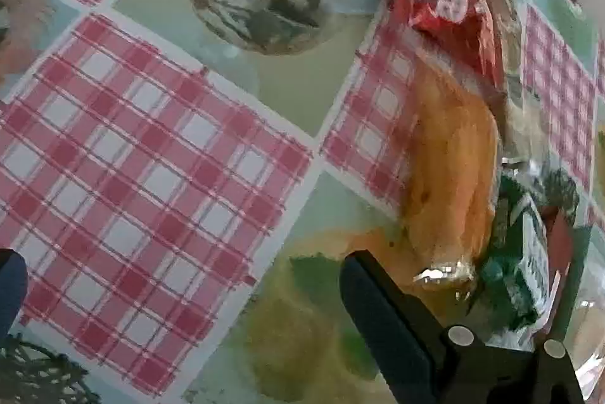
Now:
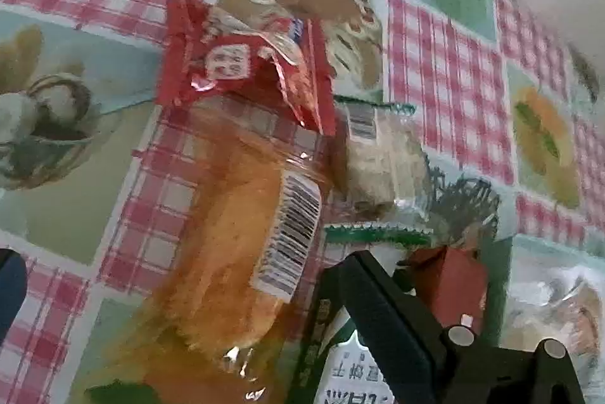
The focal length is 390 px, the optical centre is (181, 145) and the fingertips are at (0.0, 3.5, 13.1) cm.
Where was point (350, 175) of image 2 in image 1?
[507, 130]
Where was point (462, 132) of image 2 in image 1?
[564, 135]
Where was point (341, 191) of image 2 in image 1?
[502, 139]
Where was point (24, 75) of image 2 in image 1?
out of view
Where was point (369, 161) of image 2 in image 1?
[518, 125]
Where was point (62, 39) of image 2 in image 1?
out of view
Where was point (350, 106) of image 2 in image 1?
[506, 77]
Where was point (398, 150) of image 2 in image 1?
[534, 125]
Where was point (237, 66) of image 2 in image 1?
[458, 10]
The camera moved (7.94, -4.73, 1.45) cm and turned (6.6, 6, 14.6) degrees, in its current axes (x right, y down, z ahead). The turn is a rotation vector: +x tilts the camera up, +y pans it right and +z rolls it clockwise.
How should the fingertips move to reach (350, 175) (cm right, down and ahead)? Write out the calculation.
Same point in image 1: (507, 130)
Lens distortion: too large to triangulate
Depth by eye ~ 16.5 cm
Right of the camera ~ 7.7 cm
Down from the camera ~ 1.4 cm
From the fingertips = (right, down, depth) - fingertips = (7.7, 1.4, 16.5) - (0.0, 3.5, 13.1) = (7.7, -2.1, 3.4) cm
Would the fingertips close on that exact spot? no
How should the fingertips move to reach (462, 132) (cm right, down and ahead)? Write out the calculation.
Same point in image 1: (564, 135)
Lens distortion: too large to triangulate
Depth by eye ~ 20.6 cm
Right of the camera ~ 18.4 cm
Down from the camera ~ -0.8 cm
From the fingertips = (right, down, depth) - fingertips = (18.4, -0.8, 20.6) - (0.0, 3.5, 13.1) = (18.4, -4.3, 7.5) cm
Would the fingertips close on that exact spot? no
